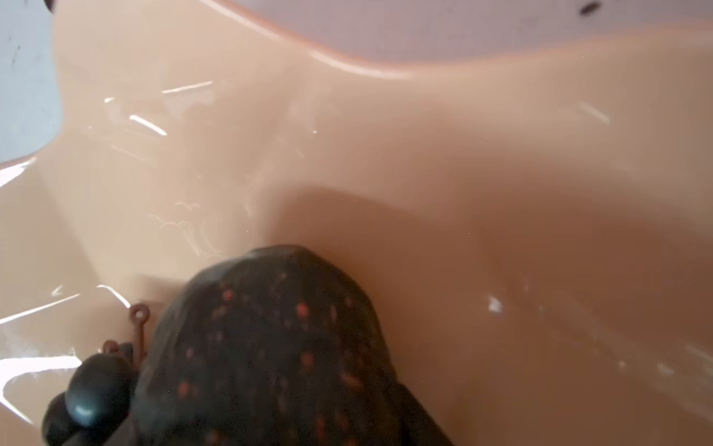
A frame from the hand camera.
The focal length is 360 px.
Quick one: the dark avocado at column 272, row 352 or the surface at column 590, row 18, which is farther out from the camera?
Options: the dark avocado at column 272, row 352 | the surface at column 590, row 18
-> the surface at column 590, row 18
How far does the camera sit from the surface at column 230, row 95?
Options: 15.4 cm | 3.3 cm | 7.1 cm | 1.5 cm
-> 7.1 cm
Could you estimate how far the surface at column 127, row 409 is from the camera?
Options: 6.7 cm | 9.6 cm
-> 9.6 cm
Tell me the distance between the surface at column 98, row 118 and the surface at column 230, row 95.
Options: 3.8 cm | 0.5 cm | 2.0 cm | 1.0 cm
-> 3.8 cm
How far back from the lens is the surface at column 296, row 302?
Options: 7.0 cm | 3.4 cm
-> 7.0 cm
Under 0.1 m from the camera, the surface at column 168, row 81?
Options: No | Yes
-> Yes
